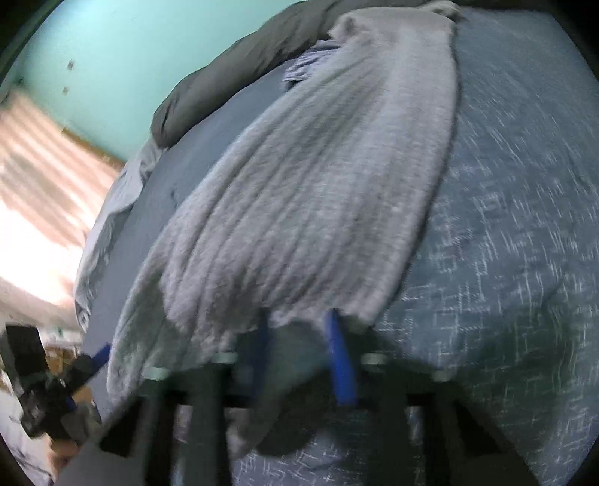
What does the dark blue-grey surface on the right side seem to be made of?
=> Woven fabric
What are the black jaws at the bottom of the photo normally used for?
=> Gripping and picking things up
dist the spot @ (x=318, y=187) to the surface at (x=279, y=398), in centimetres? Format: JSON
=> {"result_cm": 10}
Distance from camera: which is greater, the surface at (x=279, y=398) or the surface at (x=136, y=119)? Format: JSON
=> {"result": "surface at (x=136, y=119)"}
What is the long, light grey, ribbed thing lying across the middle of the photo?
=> A piece of knitted fabric, possibly a garment
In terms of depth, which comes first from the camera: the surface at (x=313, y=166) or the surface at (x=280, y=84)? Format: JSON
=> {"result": "surface at (x=313, y=166)"}
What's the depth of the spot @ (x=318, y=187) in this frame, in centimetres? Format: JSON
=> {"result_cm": 11}
